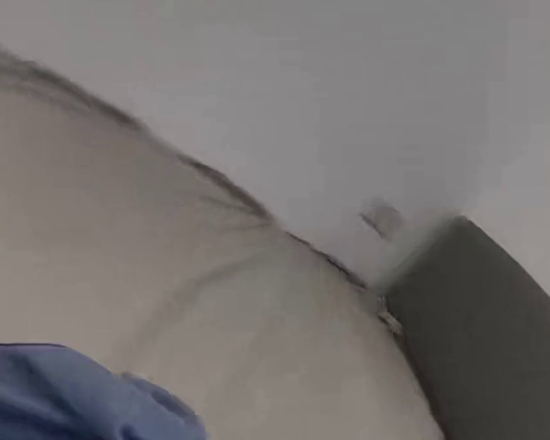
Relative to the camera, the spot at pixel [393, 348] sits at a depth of 1188 millimetres.
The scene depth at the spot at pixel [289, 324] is 741 millimetres.
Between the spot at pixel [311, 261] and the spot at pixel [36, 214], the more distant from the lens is the spot at pixel [311, 261].
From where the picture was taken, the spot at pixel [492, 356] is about 985 millimetres away.
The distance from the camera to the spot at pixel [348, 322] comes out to 1033 millimetres.
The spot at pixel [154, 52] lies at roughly 995 millimetres from the camera.
